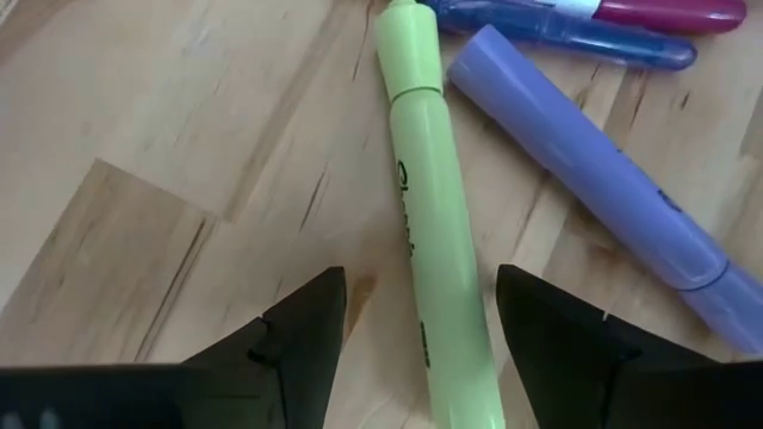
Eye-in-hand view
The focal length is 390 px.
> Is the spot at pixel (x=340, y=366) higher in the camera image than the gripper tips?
No.
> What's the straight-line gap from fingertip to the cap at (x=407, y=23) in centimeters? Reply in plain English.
The cap at (x=407, y=23) is located 7.0 cm from the end effector's fingertips.
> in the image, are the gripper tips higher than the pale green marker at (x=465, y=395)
Yes.
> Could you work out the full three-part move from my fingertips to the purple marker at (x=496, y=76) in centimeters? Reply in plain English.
The arm brings its fingertips to the purple marker at (x=496, y=76) by translating the gripper 1.8 cm to the right, 5.4 cm up and 1.4 cm forward.
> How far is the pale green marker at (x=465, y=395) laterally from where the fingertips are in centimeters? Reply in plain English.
The lateral shift required before the jaws line up with the pale green marker at (x=465, y=395) is 0.8 cm to the right.
